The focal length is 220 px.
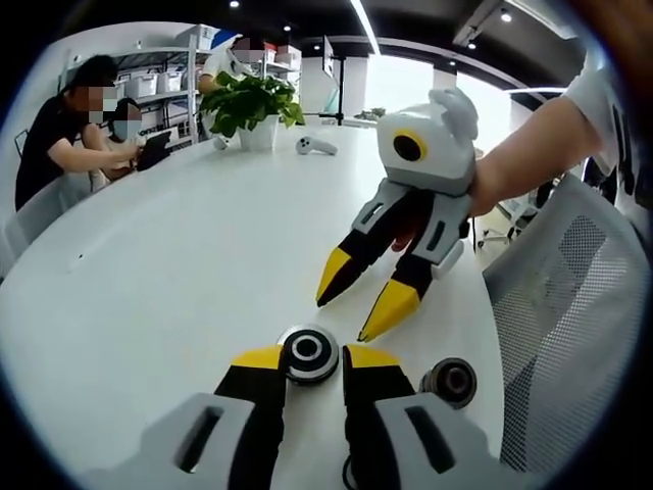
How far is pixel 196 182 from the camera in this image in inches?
17.10

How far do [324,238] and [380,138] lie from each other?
14.2 cm

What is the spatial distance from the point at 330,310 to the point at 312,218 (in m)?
0.154

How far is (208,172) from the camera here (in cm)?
49.2

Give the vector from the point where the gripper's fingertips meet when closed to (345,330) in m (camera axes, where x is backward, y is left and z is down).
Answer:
(-0.047, -0.013, 0.005)

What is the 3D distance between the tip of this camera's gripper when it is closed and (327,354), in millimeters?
14

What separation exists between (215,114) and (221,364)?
0.723 metres

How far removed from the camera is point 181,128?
1897 mm

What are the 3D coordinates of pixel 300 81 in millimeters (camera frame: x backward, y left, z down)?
(-3576, 513, -3592)

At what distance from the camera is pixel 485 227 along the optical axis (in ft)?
6.717

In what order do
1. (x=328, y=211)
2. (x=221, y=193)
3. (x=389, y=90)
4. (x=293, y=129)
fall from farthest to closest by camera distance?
(x=389, y=90) → (x=293, y=129) → (x=221, y=193) → (x=328, y=211)

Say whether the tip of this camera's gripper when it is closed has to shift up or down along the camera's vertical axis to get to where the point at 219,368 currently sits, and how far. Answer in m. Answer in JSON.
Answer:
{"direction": "down", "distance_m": 0.027}

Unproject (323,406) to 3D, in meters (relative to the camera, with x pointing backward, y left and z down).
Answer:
(-0.113, 0.000, 0.101)

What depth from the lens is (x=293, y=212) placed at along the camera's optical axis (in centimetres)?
31.0

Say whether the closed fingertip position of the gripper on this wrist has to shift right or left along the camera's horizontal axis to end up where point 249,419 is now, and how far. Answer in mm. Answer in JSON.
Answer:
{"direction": "left", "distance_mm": 27}

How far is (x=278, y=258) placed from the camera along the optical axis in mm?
228

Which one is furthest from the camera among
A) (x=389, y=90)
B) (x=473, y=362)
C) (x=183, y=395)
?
(x=389, y=90)

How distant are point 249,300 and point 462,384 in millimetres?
184

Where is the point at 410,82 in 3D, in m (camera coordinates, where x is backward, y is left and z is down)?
(-3.487, -1.929, -3.753)

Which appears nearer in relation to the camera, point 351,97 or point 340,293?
point 340,293

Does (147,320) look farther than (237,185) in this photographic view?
No

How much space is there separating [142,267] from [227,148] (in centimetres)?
73.0

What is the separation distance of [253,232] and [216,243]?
0.050m

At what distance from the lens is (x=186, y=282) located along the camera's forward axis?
0.626 ft

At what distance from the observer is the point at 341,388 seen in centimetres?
12.4

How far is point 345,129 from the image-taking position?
1.365 metres
